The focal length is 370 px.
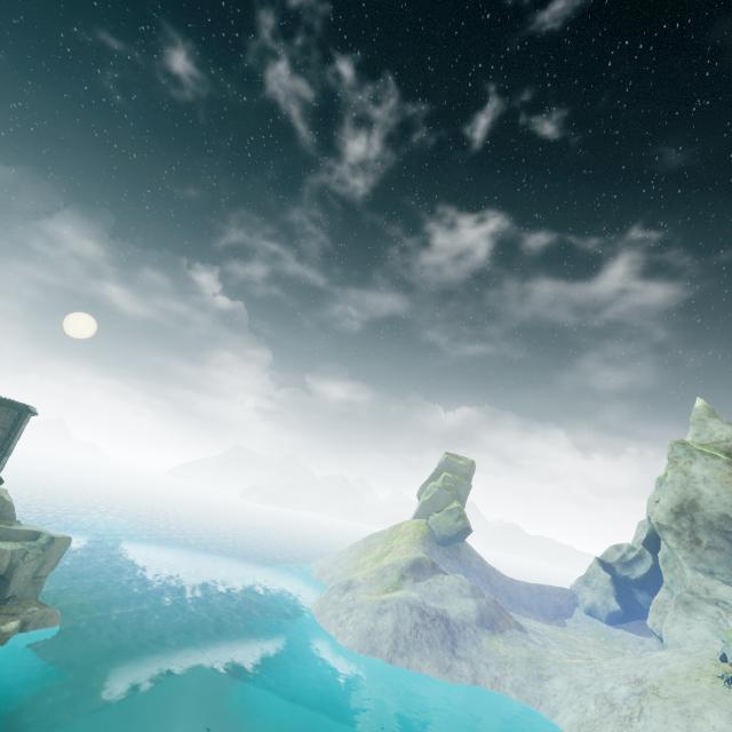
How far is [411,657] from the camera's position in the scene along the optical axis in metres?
33.9

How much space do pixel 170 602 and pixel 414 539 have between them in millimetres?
40304

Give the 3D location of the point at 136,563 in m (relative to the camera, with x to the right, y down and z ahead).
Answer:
(-43.62, 37.53, 69.62)

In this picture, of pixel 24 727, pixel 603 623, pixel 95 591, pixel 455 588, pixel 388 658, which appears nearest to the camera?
pixel 24 727

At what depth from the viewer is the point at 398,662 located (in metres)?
33.5

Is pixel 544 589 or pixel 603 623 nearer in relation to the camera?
pixel 603 623

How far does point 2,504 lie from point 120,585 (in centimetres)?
4247

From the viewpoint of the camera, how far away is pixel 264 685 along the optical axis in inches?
1230

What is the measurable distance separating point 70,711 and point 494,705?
33.6m

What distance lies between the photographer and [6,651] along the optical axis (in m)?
25.0

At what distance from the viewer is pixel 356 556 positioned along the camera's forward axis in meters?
64.9

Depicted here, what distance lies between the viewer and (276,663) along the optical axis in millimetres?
35906

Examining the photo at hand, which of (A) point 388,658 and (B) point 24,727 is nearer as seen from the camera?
(B) point 24,727

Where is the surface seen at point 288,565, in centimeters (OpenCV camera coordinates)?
(-1557, 4025, 7381)

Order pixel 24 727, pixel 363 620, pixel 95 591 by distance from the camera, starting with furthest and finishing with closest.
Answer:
pixel 95 591
pixel 363 620
pixel 24 727

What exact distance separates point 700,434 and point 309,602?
5694 centimetres

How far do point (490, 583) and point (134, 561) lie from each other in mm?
65351

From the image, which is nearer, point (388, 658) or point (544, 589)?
point (388, 658)

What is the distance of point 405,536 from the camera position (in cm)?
6150

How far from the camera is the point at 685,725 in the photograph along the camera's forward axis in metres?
23.8

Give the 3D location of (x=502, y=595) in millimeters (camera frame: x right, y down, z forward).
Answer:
(21041, 35303, 56344)

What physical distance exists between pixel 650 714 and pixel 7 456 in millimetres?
50119

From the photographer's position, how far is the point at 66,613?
47.8 metres
